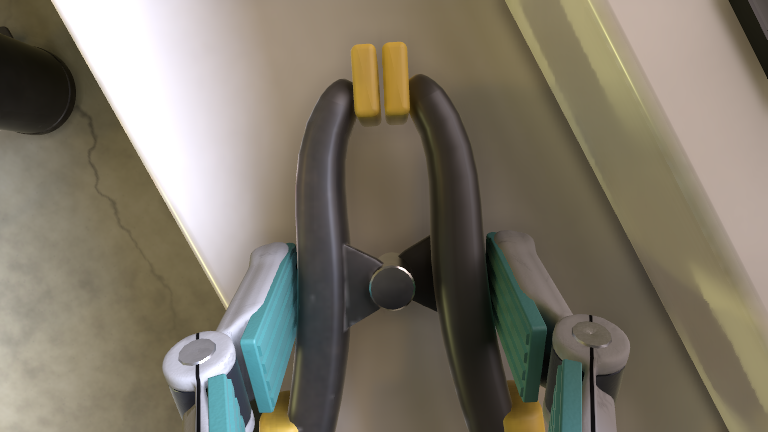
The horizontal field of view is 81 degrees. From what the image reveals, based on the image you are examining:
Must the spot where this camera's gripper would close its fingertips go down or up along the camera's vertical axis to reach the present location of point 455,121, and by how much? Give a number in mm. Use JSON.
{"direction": "up", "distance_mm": 49}

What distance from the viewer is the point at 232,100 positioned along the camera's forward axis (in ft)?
0.543

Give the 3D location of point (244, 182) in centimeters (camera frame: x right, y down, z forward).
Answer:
(-5.2, -1.2, 16.7)

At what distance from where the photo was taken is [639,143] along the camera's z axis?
123 mm

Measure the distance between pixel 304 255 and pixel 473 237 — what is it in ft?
0.158

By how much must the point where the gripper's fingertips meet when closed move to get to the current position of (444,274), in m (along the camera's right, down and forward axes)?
(0.015, -0.006, -0.006)

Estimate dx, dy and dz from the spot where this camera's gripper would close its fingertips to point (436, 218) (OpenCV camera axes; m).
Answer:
(0.012, -0.022, -0.006)

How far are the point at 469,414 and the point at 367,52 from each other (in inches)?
4.21

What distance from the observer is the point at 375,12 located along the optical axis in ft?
0.532

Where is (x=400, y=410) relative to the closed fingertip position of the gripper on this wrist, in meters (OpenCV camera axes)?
(0.004, 0.051, 0.036)

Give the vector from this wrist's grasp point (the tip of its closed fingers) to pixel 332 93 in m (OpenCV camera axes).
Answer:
(-0.017, -0.057, -0.009)

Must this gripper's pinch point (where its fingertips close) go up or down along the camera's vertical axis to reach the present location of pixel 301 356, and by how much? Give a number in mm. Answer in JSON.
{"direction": "down", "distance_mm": 18}

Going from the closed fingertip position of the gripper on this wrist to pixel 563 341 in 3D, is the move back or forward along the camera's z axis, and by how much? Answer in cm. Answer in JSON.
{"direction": "back", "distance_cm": 4.0}

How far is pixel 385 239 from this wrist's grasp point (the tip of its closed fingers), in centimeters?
3.5

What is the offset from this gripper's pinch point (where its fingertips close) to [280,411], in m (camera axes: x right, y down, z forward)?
(-0.034, 0.037, 0.002)

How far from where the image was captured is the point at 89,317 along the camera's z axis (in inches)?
52.90

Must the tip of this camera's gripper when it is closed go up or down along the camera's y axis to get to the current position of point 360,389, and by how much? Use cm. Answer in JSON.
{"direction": "down", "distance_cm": 4.3}

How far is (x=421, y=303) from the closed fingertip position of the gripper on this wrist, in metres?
0.014

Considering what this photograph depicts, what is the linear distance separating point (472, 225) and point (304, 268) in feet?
0.161

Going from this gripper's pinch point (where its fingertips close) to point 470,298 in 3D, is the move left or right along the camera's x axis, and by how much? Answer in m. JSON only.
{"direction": "right", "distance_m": 0.022}
